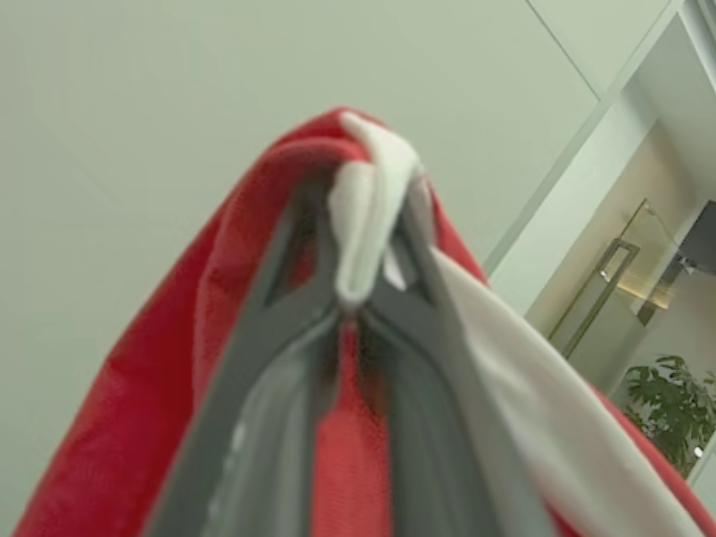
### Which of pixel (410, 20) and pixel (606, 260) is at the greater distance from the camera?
pixel (606, 260)

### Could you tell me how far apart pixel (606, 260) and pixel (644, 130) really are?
0.68m

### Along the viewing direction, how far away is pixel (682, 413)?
4.10m

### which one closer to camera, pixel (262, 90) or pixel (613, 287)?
pixel (262, 90)

